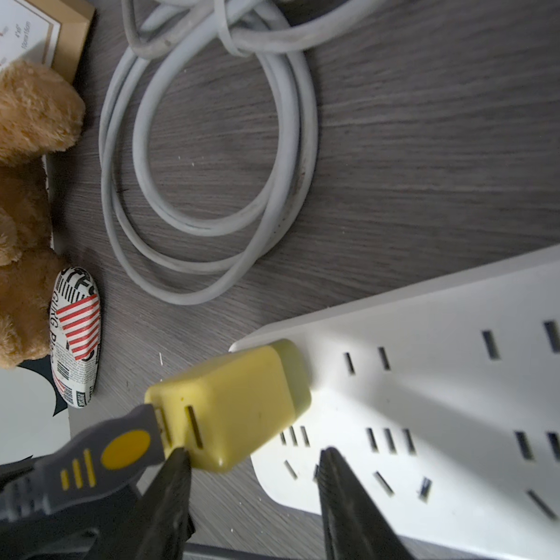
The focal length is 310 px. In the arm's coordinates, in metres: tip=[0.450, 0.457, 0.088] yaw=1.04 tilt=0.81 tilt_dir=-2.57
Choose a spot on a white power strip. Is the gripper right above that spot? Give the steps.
White power strip: at (518, 388)
Where the gripper would land: (289, 441)
Offset right in the picture ~ 0.055 m
Offset up in the picture ~ 0.029 m
Picture right, in the arm's axes = (cos(yaw), sin(yaw)) = (cos(1.04), sin(1.04)) = (0.506, 0.862)
Picture up, in the arm's axes = (-sin(yaw), cos(yaw)) = (-0.862, 0.506)
Move = offset right * picture right + offset up * picture up = 0.055 * (0.506, 0.862) + 0.029 * (-0.862, 0.506) = (0.003, 0.062) m
Goal = tip + move = (0.450, 0.457) + (0.003, 0.062) = (0.453, 0.519) m
Distance to move = sqrt(0.003**2 + 0.062**2) = 0.062 m
Lined up (within 0.02 m)? 0.062 >= 0.02, so no
